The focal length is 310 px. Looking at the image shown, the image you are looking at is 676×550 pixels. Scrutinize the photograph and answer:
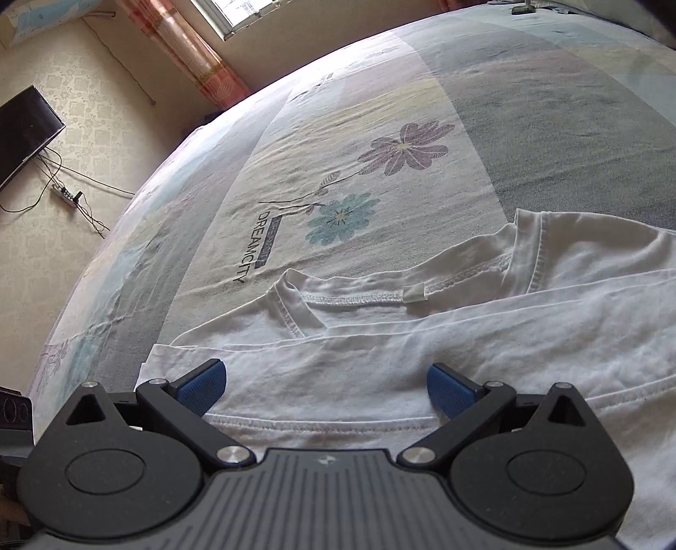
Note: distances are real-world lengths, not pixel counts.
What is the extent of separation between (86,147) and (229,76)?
3.982 feet

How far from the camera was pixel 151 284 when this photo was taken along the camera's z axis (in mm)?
417

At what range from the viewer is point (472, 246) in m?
0.178

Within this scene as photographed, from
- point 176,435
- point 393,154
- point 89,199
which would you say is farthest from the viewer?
point 89,199

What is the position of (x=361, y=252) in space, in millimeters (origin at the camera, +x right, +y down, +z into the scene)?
(27, -21, 240)

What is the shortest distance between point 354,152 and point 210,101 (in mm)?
2456

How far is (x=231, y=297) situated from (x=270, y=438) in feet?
0.514

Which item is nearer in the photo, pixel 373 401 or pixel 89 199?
pixel 373 401

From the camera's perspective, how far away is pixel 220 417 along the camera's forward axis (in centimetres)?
19.3

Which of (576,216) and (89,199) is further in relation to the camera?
(89,199)

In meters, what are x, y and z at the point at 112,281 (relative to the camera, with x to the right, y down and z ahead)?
(-0.460, 0.002, 0.568)

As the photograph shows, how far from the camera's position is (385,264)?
22.0 cm

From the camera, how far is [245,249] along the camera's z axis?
332mm

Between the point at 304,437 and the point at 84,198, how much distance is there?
2041 mm

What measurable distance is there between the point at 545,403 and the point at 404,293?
129 millimetres

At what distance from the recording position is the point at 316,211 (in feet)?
1.012

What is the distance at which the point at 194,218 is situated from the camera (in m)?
0.479

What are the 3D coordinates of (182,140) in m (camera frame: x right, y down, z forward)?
(-1.224, -1.189, 2.297)

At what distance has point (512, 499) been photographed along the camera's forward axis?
3.7cm

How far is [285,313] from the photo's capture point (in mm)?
234

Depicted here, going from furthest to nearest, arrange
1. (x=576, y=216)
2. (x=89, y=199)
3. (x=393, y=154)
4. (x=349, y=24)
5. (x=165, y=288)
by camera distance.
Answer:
1. (x=349, y=24)
2. (x=89, y=199)
3. (x=165, y=288)
4. (x=393, y=154)
5. (x=576, y=216)

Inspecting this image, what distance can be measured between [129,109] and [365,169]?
2.461 metres

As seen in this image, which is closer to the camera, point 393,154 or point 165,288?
point 393,154
